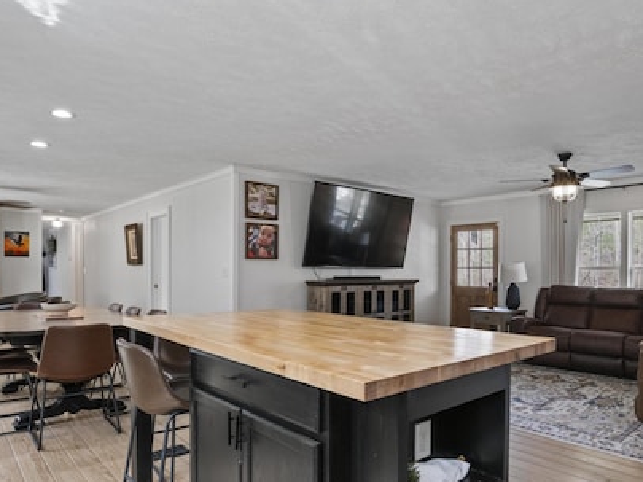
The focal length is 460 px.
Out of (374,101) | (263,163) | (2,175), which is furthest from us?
(2,175)

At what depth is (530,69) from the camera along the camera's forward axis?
2.69m

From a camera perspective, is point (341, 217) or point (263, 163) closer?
point (263, 163)

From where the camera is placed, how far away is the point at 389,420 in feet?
4.19

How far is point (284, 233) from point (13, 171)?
10.6 ft

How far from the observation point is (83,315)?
4.55m

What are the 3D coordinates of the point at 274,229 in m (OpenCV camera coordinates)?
(-0.56, -0.12, 5.87)

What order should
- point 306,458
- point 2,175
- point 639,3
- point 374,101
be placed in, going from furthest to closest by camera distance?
point 2,175, point 374,101, point 639,3, point 306,458

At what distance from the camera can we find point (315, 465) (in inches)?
54.4

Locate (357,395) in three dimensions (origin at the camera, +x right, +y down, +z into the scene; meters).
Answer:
(0.09, 0.37, 1.07)

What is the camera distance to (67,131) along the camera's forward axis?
14.0 feet

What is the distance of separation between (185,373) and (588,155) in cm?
433

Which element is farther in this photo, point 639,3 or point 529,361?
point 529,361

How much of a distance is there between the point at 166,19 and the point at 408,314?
541 cm

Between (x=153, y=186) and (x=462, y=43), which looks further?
(x=153, y=186)

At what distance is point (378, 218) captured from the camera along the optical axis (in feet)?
22.0

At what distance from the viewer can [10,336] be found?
3.68 metres

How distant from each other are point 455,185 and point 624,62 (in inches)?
154

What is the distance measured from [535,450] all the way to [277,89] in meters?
2.97

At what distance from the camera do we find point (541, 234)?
659 centimetres

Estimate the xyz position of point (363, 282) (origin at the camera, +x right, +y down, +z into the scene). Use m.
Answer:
(0.60, 0.58, 6.29)

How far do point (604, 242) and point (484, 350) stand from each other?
5.79m

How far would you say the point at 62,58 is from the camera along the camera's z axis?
2.77m
